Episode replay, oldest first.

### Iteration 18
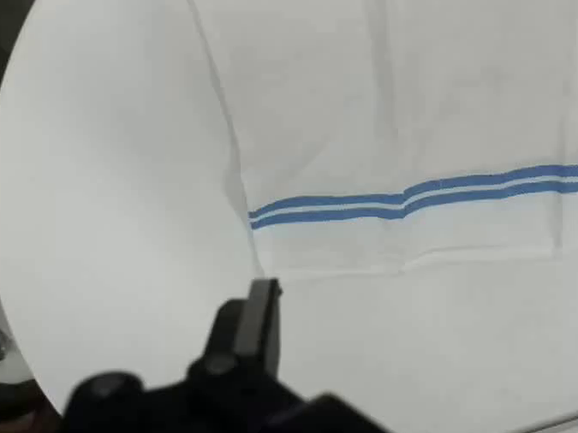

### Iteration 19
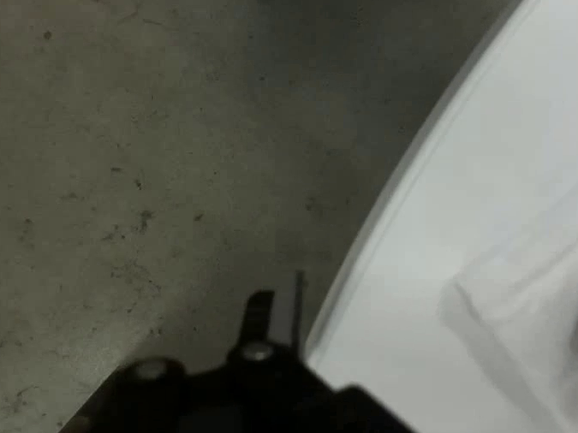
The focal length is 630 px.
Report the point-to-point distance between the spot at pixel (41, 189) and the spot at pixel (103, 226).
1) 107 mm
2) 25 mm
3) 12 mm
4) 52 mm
1
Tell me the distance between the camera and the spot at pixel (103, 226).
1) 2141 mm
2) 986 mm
2
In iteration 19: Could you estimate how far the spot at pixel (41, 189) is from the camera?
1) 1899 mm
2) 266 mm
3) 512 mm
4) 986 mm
4
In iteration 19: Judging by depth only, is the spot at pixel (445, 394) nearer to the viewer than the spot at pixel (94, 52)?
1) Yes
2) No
1
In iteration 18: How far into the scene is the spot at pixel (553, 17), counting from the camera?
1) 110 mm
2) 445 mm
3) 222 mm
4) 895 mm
2
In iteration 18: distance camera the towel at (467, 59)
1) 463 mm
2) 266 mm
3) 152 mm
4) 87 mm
1
